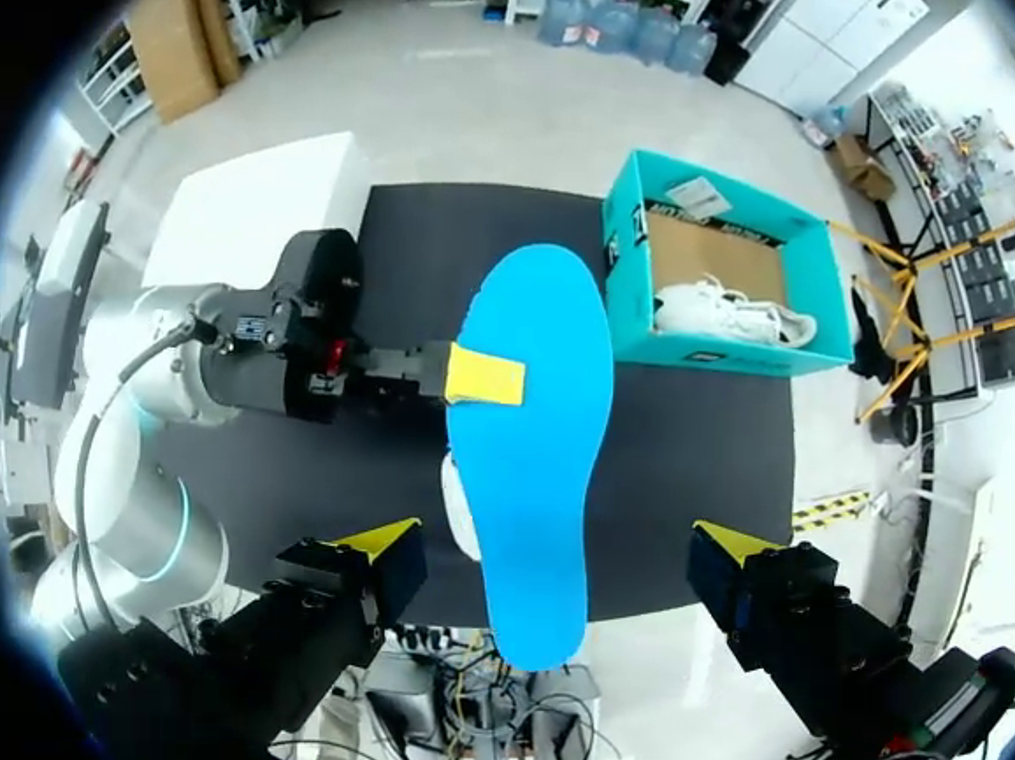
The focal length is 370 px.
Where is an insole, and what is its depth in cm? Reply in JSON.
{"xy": [524, 457], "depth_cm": 19.0}
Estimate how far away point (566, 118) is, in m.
1.49
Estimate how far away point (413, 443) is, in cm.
48.8
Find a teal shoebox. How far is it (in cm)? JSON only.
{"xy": [683, 223], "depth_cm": 60.8}
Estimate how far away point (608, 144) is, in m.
1.51
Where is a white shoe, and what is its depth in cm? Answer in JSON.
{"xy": [706, 308], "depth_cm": 51.1}
